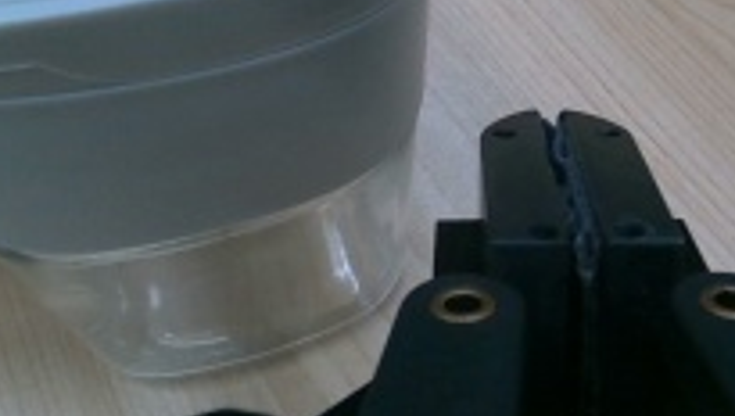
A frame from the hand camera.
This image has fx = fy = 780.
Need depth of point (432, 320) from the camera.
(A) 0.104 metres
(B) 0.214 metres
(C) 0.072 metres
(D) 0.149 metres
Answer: C
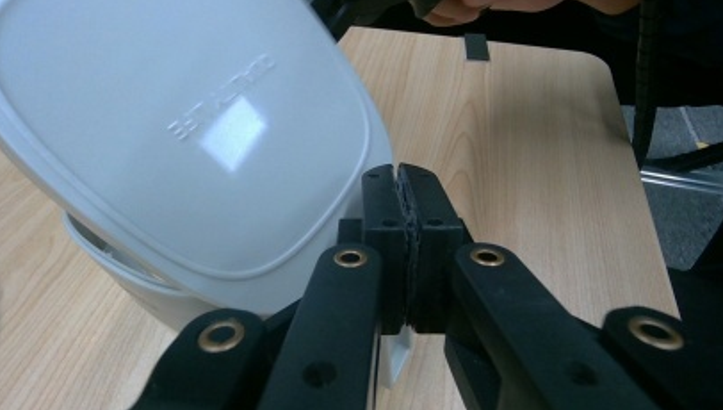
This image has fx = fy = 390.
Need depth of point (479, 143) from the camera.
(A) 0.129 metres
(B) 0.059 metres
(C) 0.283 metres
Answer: C
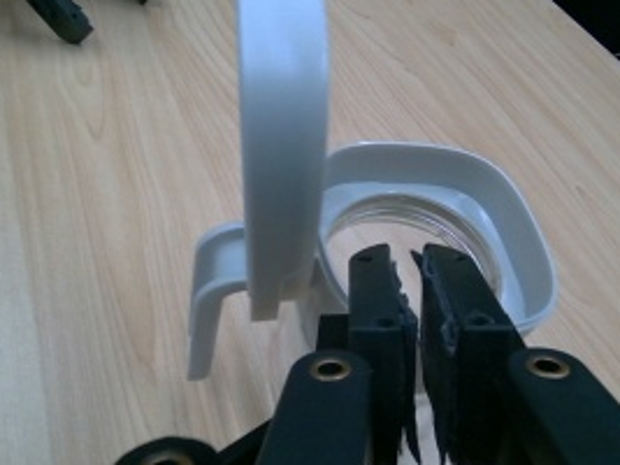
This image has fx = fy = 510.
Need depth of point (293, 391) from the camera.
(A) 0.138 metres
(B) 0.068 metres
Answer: B
